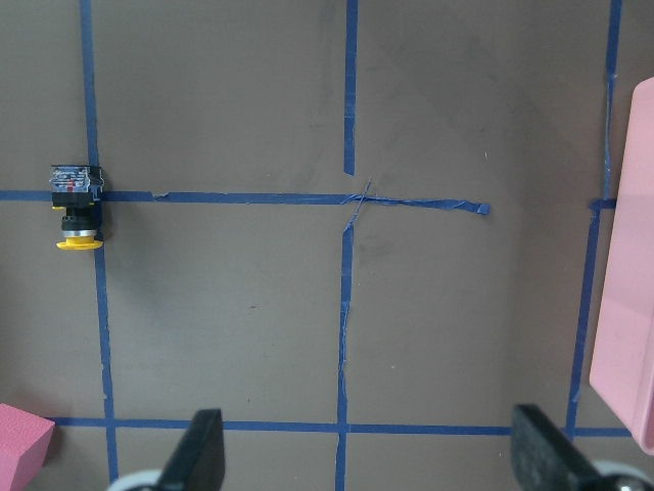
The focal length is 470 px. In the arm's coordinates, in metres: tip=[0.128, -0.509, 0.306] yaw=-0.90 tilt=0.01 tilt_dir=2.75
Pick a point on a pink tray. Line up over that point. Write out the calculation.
Pink tray: at (623, 355)
Where the gripper would land: (346, 272)
Offset right in the picture ≈ 0.242 m
Offset up in the picture ≈ -0.071 m
Picture right, in the arm's axes = (cos(yaw), sin(yaw)) = (cos(-0.90), sin(-0.90)) = (0.622, -0.783)
Picture up, in the arm's axes = (-sin(yaw), cos(yaw)) = (0.783, 0.622)
Move = offset right × picture right + offset up × picture up = 0.242 × (0.622, -0.783) + (-0.071) × (0.783, 0.622) = (0.095, -0.234) m
Goal = tip + move = (0.128, -0.509) + (0.095, -0.234) = (0.223, -0.743) m
Length of the move = √(0.095² + (-0.234)²) = 0.253 m
Already lined up (within 0.02 m)? 0.253 ≥ 0.02, so no
